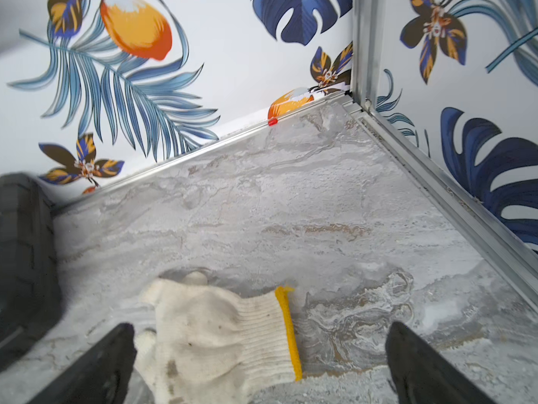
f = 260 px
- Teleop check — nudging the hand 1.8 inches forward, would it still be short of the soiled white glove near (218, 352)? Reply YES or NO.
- YES
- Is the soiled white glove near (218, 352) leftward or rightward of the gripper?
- Left
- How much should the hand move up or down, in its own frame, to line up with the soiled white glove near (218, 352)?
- 5.4 inches down
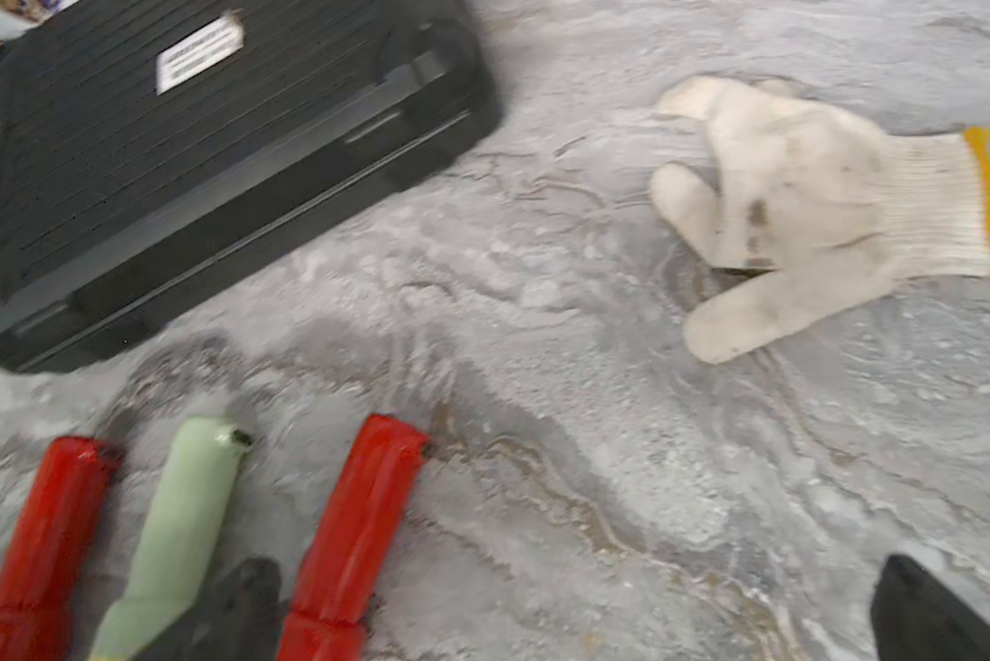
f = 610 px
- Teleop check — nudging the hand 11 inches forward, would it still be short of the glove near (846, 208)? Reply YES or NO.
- NO
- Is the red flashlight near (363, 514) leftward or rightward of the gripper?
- Left
